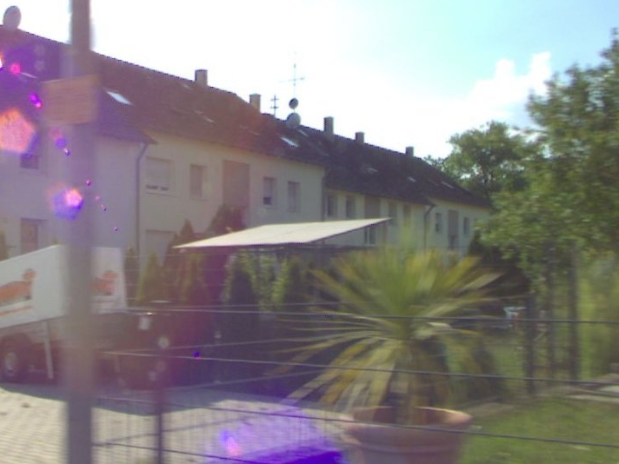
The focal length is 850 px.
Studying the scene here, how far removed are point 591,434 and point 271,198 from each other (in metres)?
33.7

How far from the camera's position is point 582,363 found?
10.8 meters

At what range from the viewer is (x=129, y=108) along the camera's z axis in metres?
32.2

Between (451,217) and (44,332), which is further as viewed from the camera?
(451,217)

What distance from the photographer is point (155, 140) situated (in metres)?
32.3

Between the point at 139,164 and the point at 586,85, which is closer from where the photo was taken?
the point at 586,85

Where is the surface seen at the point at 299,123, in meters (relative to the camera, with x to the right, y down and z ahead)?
(-0.82, -6.35, 53.51)

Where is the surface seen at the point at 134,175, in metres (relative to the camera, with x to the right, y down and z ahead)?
(-6.21, -1.94, 29.68)

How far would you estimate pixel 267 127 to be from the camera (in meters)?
43.7

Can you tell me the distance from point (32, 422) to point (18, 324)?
307 cm

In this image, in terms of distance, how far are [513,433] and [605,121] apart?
306 inches

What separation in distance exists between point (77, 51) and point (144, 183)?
28.5 meters

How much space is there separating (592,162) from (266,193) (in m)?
27.2

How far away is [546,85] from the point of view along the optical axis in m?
14.4

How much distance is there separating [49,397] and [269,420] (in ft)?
9.99

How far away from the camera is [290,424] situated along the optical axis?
336 inches

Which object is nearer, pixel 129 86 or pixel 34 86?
pixel 34 86

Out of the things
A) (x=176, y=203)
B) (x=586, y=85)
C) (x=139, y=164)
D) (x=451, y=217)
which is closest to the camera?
(x=586, y=85)

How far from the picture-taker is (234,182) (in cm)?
3708

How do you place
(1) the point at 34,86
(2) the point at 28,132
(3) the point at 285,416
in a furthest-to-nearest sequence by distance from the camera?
1. (1) the point at 34,86
2. (2) the point at 28,132
3. (3) the point at 285,416

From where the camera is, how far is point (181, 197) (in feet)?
110

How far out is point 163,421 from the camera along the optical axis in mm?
8451

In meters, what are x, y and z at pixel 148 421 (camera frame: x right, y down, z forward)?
(-1.63, 1.84, 8.43)
